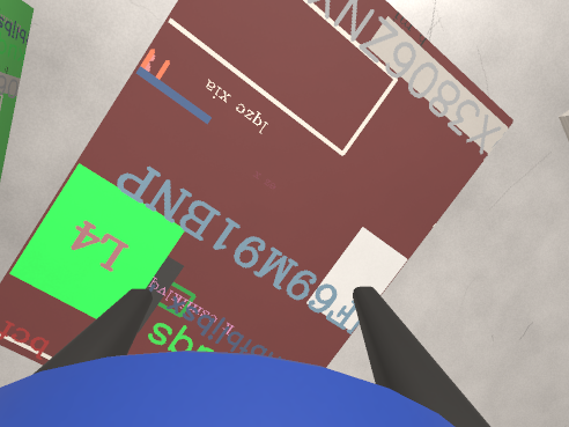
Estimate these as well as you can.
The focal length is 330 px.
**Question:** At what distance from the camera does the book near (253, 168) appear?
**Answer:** The book near (253, 168) sits 12.6 cm from the camera.

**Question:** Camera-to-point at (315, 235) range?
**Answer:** Along the camera's viewing axis, the point at (315, 235) is 13.4 cm out.

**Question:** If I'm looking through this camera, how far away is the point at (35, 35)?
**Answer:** The point at (35, 35) appears at a camera distance of 12.0 cm.

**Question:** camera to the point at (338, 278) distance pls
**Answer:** As far as I can tell, the point at (338, 278) is 13.8 cm from the camera.

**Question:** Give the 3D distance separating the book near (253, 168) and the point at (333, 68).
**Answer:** The 3D distance between the book near (253, 168) and the point at (333, 68) comes to 4.8 cm.

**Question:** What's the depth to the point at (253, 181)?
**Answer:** The distance between the lens and the point at (253, 181) is 12.7 cm.

